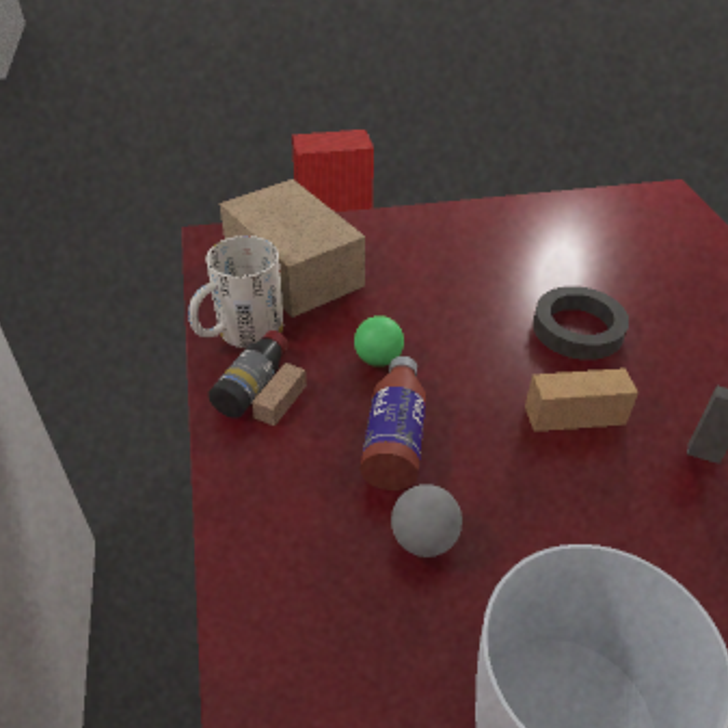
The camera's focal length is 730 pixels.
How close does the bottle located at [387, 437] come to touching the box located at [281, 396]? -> 8.2 cm
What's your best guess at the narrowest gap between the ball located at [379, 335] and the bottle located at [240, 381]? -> 7.5 cm
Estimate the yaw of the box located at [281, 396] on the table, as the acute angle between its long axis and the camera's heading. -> 26 degrees
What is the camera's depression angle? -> 43 degrees
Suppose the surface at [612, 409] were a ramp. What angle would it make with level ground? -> 90 degrees
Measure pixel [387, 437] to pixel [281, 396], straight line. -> 13.8 cm
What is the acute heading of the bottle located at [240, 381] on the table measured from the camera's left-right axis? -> 65 degrees
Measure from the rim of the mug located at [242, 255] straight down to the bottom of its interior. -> 9.7 cm
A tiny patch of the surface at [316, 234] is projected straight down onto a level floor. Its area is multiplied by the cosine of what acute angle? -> 0 degrees
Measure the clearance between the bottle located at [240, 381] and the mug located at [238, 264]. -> 1.0 cm
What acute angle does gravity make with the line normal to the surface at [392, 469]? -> 90 degrees
